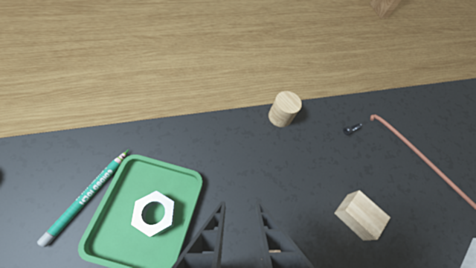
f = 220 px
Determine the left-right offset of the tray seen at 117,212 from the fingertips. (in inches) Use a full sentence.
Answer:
Centering the tool tip on the tray seen at 117,212 calls for a sideways translation of 5.3 inches to the left.
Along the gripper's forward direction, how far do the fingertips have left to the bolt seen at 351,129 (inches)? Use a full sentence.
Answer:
Projected onto the approach axis, the distance from the fingertips to the bolt seen at 351,129 comes to 7.8 inches.
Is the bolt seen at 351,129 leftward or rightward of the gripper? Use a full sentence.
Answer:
With the gripper as reference, the bolt seen at 351,129 sits to the right.
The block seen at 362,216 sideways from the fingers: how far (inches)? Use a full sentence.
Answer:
Taken left-right from the claw, the block seen at 362,216 is located 5.6 inches to the right.
